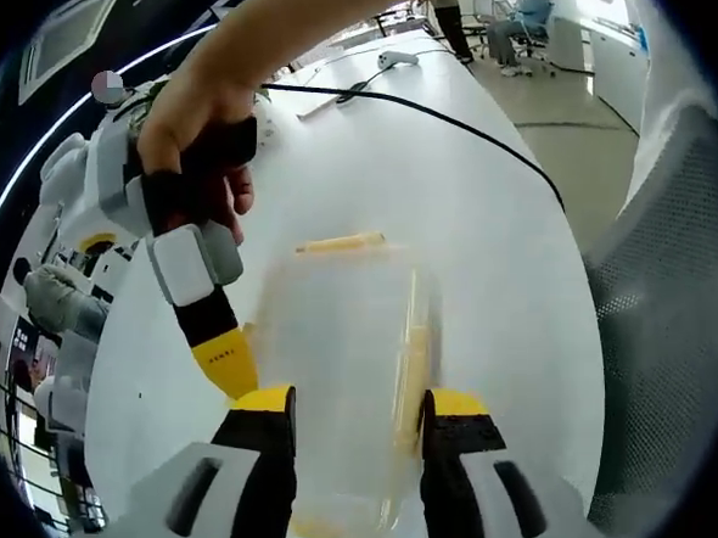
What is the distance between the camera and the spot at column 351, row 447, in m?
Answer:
Roughly 0.157m.
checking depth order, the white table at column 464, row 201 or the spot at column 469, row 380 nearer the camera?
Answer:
I'd say the spot at column 469, row 380.
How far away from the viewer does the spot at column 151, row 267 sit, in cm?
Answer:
The depth is 52.5cm.
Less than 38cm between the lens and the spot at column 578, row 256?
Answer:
Yep
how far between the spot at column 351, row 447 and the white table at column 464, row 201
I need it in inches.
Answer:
It comes to 9.4in.
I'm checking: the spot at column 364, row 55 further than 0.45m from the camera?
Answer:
Yep
